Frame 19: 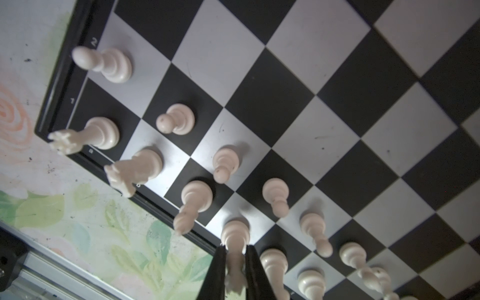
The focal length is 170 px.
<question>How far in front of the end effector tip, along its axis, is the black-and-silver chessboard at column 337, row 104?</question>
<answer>3.1 cm</answer>
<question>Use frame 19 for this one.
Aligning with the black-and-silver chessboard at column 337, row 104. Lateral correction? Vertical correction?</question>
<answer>right 5.7 cm; up 7.1 cm</answer>
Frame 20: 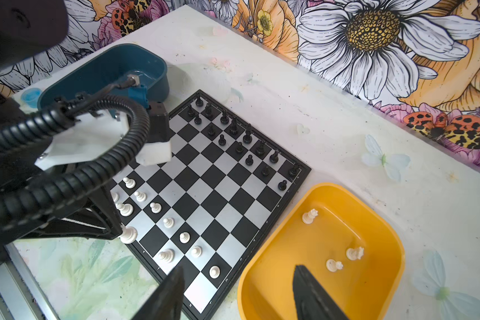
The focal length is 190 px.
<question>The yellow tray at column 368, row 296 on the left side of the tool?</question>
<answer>no</answer>
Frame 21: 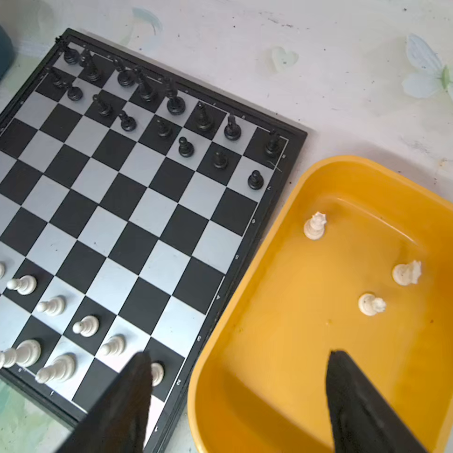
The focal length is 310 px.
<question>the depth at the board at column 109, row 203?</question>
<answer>31.2 cm</answer>
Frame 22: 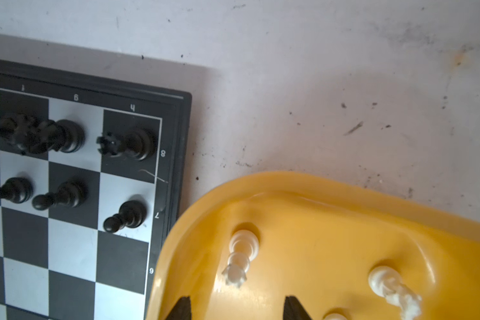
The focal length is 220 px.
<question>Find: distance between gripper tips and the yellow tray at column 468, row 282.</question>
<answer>12.4 cm</answer>
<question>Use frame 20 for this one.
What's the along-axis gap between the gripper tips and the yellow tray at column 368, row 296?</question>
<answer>10.4 cm</answer>
